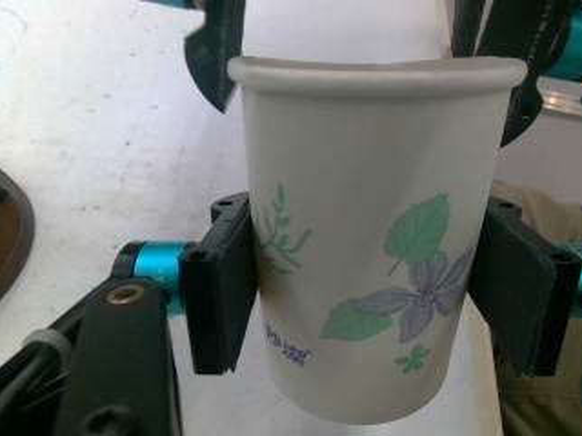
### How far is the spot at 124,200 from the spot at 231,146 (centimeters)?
6.8cm

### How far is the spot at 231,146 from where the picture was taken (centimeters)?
24.4cm

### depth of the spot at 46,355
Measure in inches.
2.6in

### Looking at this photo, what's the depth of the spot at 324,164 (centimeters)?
6.3cm

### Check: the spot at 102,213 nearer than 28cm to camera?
yes

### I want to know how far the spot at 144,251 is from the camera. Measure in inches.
3.2in

